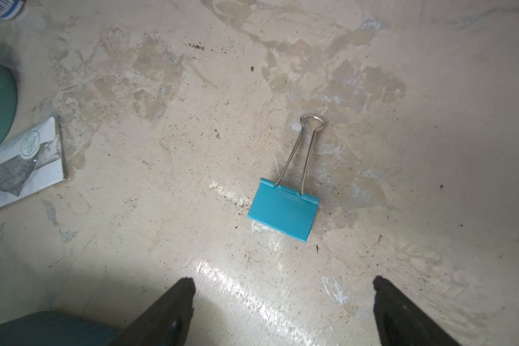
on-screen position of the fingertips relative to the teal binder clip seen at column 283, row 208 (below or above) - below
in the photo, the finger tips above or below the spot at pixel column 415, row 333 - above
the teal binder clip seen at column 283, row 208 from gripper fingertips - 71 mm
